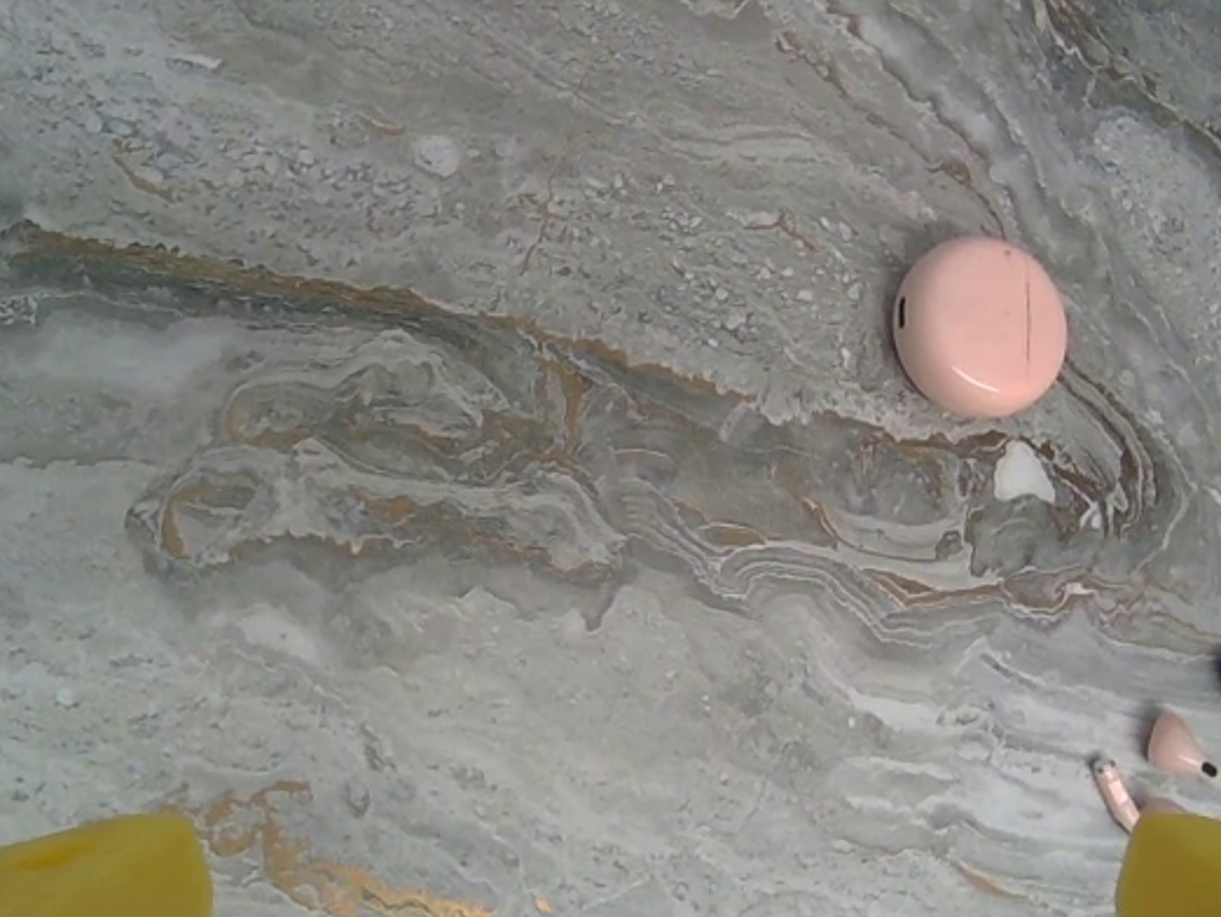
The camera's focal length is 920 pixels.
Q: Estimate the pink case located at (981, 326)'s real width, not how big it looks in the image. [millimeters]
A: 49 mm
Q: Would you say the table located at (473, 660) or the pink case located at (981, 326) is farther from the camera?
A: the pink case
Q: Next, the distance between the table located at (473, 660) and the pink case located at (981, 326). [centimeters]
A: 15.5 cm
